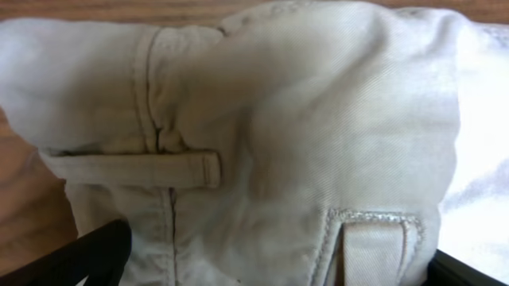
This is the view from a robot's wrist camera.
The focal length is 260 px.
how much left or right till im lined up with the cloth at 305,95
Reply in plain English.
Best guess: 1.5 centimetres to the right.
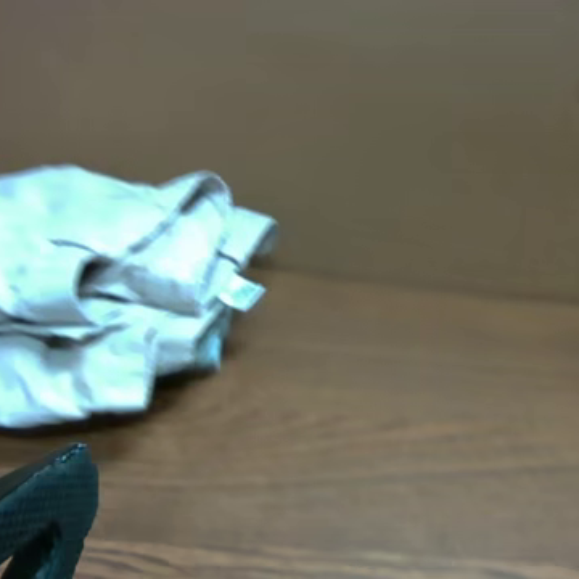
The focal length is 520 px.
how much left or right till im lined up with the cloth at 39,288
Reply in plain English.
Best guess: 19.4 centimetres to the left.
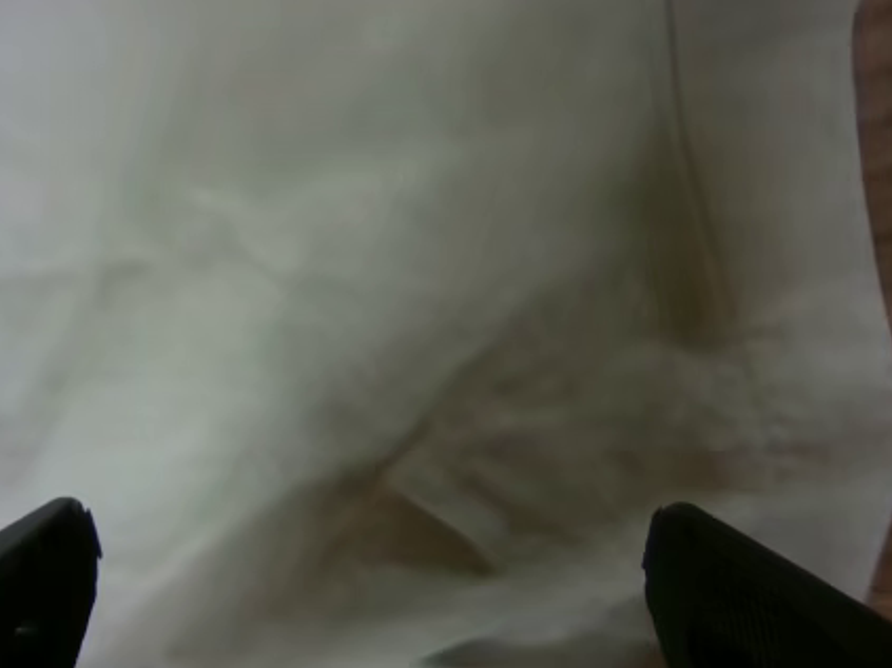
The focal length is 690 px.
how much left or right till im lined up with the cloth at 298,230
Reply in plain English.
Best guess: 1.6 centimetres to the left.
